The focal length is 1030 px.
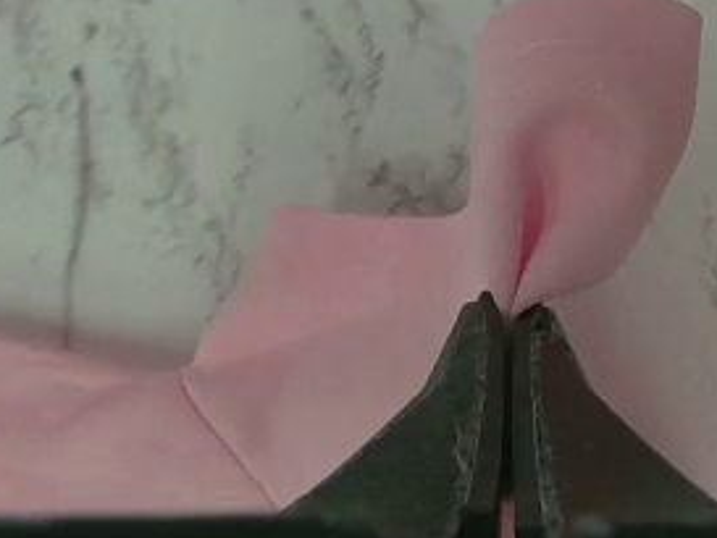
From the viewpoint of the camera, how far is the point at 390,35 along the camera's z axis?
10.29 inches

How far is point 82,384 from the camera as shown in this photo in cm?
27.0

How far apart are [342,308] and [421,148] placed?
45mm

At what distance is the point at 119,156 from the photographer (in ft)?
0.904

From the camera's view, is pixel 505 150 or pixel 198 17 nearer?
pixel 505 150

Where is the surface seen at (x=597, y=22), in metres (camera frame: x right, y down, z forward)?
(0.034, -0.035, 0.141)

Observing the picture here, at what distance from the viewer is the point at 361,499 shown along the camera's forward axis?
0.273 ft

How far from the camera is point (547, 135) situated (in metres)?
0.144

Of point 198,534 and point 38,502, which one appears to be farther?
point 38,502

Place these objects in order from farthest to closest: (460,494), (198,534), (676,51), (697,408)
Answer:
(697,408) → (676,51) → (460,494) → (198,534)

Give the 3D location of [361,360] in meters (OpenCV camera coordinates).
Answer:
(0.001, 0.021, 0.248)

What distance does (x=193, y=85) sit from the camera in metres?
0.272

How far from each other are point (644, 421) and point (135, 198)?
140 mm

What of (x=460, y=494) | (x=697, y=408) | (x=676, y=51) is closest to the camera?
(x=460, y=494)

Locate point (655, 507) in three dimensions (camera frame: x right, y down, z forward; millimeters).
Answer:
(23, 18, 77)

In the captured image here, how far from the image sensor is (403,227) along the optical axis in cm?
24.6

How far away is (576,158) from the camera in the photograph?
0.472ft

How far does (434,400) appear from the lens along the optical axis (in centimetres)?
10.7

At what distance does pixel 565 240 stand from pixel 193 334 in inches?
5.70

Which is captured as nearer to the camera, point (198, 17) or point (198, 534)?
point (198, 534)

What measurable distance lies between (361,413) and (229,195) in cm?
6.6

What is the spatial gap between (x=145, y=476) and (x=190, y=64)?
0.104 metres
